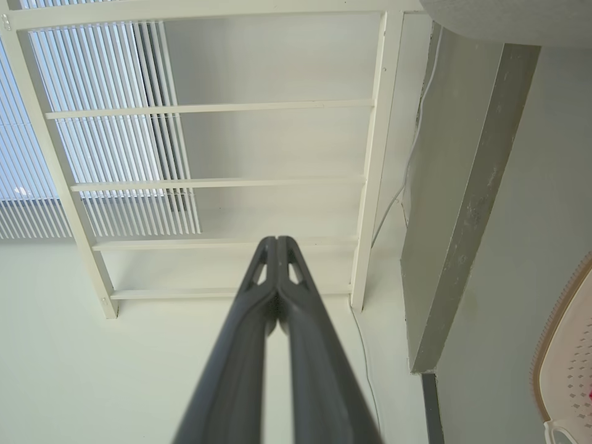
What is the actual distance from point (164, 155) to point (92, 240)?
345 millimetres

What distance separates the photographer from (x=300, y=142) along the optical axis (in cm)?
100.7

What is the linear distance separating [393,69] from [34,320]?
1.36 meters

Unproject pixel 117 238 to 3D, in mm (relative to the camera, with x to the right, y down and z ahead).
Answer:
(-600, 58, 962)

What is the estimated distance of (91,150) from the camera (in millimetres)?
821

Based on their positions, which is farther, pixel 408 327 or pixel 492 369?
pixel 408 327

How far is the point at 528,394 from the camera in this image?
2.040 feet

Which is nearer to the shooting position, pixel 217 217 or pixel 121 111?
pixel 121 111

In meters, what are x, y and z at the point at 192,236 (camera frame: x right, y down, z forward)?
(-0.372, 0.054, 1.052)

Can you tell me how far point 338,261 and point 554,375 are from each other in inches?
27.08

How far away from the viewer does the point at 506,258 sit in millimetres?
680

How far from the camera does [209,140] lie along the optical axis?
982mm

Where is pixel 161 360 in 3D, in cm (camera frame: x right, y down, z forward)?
(-44.1, 45.8, 95.3)

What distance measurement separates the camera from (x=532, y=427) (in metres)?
0.61

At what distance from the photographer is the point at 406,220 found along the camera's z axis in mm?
1078

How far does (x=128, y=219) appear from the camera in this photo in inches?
38.03

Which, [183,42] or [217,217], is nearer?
[183,42]

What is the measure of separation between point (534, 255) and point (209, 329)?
2.919 ft

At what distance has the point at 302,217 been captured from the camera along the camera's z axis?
3.701ft

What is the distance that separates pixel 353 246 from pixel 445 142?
1.504 ft

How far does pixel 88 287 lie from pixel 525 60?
4.464 ft
